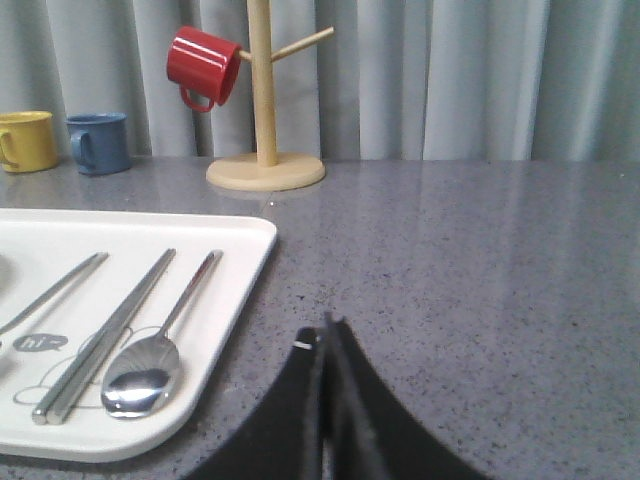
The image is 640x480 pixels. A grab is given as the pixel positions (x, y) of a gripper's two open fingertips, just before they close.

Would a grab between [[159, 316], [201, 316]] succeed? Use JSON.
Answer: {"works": true}

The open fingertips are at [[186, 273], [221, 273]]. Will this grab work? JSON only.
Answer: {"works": false, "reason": "off_balance"}

